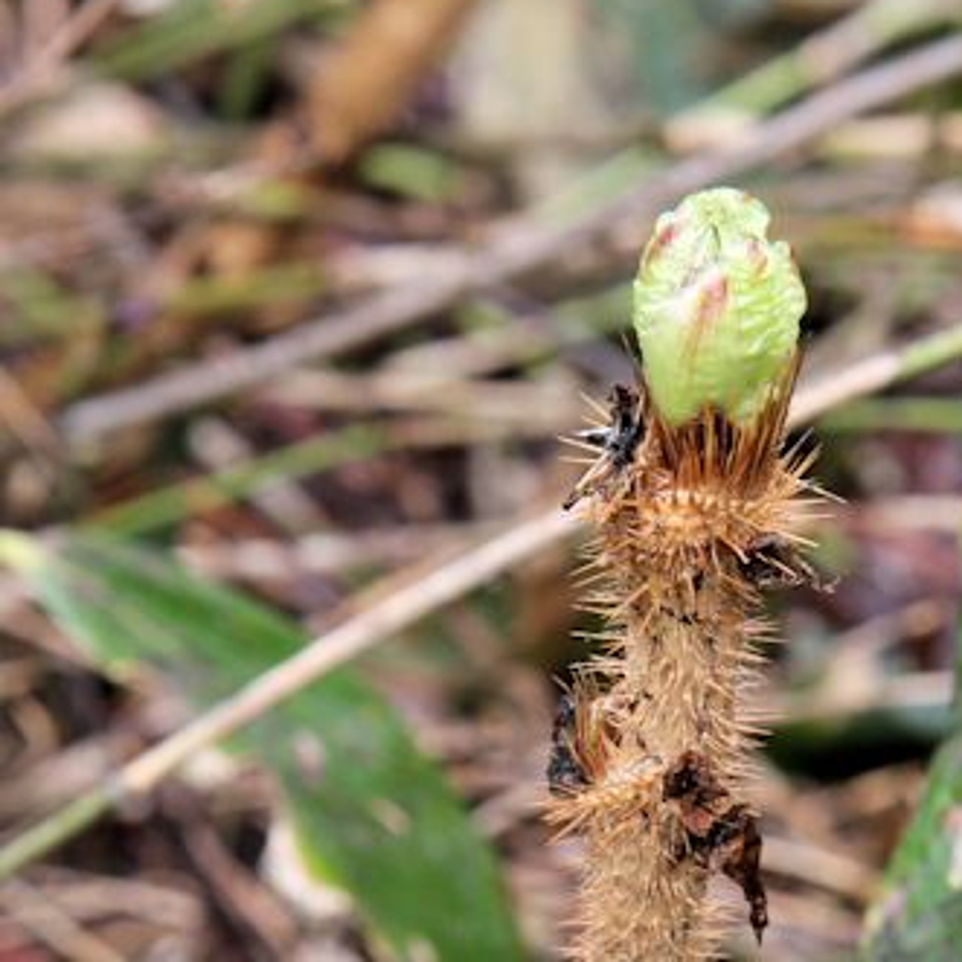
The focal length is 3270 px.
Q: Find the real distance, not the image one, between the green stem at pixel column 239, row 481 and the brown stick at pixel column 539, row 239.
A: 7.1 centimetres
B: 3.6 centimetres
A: A
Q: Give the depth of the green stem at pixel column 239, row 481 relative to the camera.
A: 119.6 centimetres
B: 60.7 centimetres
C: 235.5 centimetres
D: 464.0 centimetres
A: B
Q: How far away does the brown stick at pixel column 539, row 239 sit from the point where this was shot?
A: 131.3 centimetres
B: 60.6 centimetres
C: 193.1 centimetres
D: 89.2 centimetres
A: B
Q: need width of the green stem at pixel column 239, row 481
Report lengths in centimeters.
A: 0.6 centimetres
